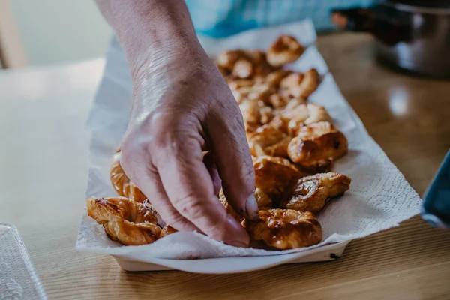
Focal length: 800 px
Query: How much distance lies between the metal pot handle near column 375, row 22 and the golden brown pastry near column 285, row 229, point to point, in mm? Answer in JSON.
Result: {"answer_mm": 428}
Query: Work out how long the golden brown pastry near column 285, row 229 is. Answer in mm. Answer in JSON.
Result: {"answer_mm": 65}
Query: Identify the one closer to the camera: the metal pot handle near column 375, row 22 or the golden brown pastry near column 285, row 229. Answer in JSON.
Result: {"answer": "golden brown pastry"}
